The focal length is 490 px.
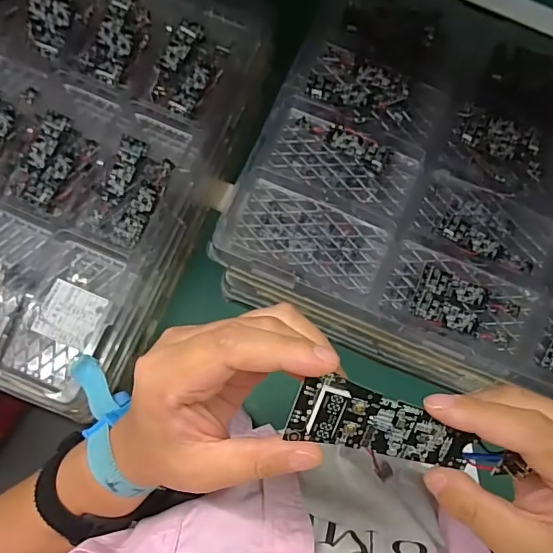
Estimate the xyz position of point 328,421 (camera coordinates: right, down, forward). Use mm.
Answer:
(20, 56, 178)

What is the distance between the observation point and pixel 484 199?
60.0cm

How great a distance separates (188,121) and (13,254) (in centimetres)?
26.6

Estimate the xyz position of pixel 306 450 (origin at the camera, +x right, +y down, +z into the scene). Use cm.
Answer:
(1.2, 6.9, 18.2)

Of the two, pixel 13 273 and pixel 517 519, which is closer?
pixel 517 519

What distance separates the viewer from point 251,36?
0.720m

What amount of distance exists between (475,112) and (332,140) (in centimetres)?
17.6

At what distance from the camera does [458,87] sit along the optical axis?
0.636 m

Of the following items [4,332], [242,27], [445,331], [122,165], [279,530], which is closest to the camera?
[279,530]

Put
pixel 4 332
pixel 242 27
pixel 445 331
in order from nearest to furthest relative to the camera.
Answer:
pixel 445 331 < pixel 4 332 < pixel 242 27

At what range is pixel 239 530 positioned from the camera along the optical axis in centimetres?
23.8

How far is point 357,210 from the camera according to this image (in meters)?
0.590

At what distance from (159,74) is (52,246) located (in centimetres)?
25.6

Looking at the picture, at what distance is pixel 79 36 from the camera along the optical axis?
2.371 ft

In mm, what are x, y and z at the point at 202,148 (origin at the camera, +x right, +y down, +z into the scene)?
(-87, -147, 670)

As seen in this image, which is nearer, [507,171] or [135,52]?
[507,171]

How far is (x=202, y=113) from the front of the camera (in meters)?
0.673

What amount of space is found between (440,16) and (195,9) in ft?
1.045

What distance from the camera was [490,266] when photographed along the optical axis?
1.826ft

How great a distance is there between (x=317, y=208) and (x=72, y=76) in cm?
35.9

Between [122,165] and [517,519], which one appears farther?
[122,165]

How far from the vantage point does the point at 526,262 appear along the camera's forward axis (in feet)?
1.819

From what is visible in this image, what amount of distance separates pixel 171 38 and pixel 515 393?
66.7 cm
